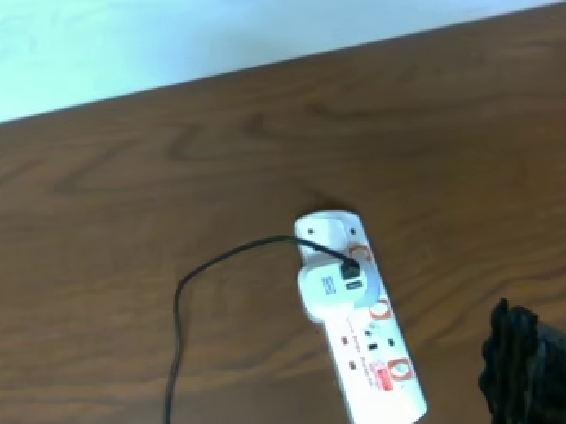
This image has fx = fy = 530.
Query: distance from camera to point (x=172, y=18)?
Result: 53.0 cm.
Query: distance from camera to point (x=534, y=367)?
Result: 8.7 cm.
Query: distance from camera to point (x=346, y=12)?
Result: 58.5 cm.
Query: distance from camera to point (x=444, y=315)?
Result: 53.8 cm.
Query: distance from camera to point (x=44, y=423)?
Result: 48.3 cm.
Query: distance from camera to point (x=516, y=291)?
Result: 55.0 cm.
